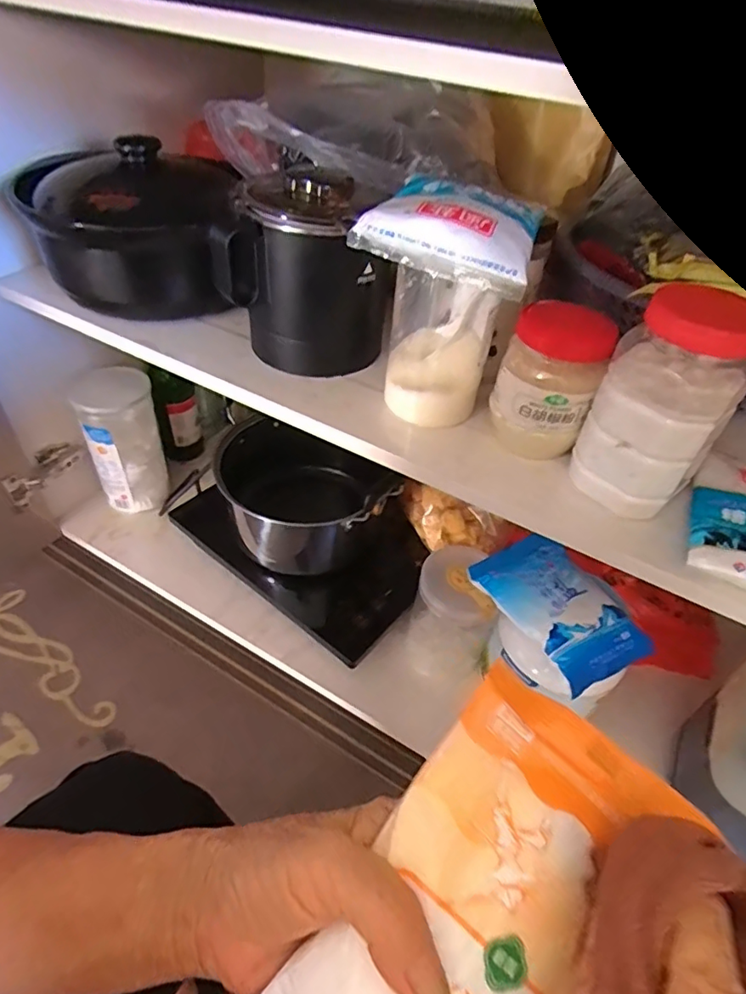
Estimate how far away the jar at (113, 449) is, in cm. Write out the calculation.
Edge pixels: (103, 367), (133, 514)
True span ~ 22.1 cm
Span in the image = sqrt((133 - 103)**2 + (514 - 367)**2) = 150 px
Focal length ~ 550 px
Distance from the camera = focal length * true span / span in the image = 550 * 22.1 / 150 = 81.0 cm
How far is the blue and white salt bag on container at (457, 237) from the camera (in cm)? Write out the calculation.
Edge pixels: (351, 227), (528, 286)
True span ~ 12.9 cm
Span in the image = sqrt((528 - 351)**2 + (286 - 227)**2) = 187 px
Distance from the camera = focal length * true span / span in the image = 550 * 12.9 / 187 = 37.9 cm
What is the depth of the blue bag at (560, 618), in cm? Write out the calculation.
Edge pixels: (498, 551), (607, 693)
True span ~ 18.6 cm
Span in the image = sqrt((607 - 498)**2 + (693 - 551)**2) = 179 px
Distance from the camera = focal length * true span / span in the image = 550 * 18.6 / 179 = 57.2 cm
